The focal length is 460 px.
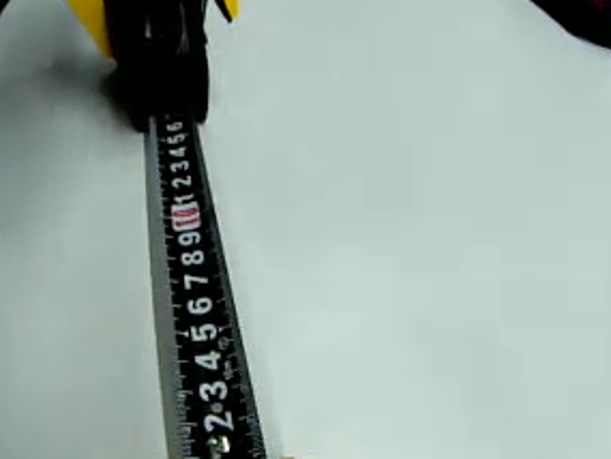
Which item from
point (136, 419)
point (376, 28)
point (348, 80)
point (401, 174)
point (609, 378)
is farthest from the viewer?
point (376, 28)

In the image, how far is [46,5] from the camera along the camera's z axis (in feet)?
1.081

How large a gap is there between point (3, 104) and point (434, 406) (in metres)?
0.276

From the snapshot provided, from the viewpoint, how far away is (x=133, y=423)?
0.127 metres

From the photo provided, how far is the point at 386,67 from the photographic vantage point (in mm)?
268

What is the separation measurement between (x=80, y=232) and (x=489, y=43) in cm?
31.5

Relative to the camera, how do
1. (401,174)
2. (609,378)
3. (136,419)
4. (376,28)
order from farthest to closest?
(376,28) → (401,174) → (609,378) → (136,419)

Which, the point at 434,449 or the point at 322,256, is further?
the point at 322,256

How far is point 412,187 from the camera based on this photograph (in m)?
0.205

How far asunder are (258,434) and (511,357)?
0.329 ft

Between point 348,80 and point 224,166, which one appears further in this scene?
point 348,80

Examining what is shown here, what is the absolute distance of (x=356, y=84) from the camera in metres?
0.252

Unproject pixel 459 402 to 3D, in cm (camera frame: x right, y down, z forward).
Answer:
(5.6, 5.9, 14.5)

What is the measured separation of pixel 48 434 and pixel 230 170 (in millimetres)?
132

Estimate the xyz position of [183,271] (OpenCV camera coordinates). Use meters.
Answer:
(-0.043, 0.015, 0.157)

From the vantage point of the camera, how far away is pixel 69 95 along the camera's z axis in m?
0.229

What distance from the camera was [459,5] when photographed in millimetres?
362

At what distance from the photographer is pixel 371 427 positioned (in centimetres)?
13.7

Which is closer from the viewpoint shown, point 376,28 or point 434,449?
point 434,449

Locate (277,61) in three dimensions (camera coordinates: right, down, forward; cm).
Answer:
(-1.4, -10.1, 26.1)

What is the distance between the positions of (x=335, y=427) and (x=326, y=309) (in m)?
0.043

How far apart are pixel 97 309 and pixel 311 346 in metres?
0.078

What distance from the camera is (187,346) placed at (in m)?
0.139
